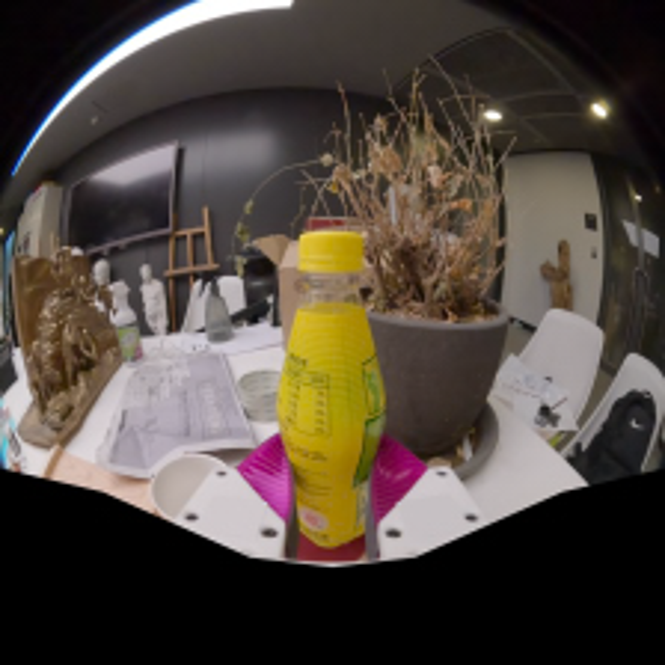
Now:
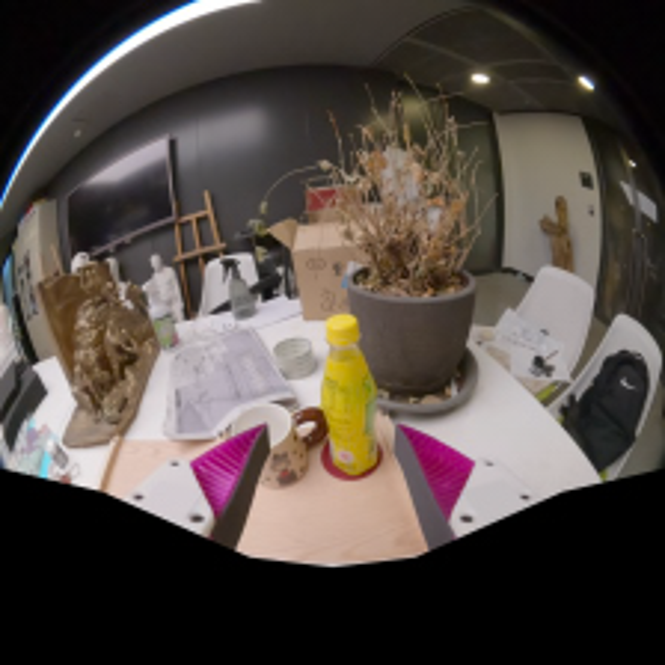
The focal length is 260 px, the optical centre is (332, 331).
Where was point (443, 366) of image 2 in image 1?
[460, 423]
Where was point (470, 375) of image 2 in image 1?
[489, 433]
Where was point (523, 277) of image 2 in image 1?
[520, 325]
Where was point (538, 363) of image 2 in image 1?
[544, 413]
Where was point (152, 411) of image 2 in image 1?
[97, 427]
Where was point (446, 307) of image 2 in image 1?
[476, 337]
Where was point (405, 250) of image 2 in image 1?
[422, 260]
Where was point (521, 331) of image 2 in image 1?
[523, 378]
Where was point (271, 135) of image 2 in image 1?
[279, 158]
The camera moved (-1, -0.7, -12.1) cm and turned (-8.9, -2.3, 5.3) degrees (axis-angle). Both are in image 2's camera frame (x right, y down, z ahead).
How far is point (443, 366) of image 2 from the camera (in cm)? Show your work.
In image 1: (460, 423)
Lens distortion: too large to triangulate
Estimated depth ~ 39.6 cm
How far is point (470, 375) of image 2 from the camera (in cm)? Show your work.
In image 1: (489, 433)
Lens distortion: too large to triangulate
Estimated depth ~ 43.6 cm
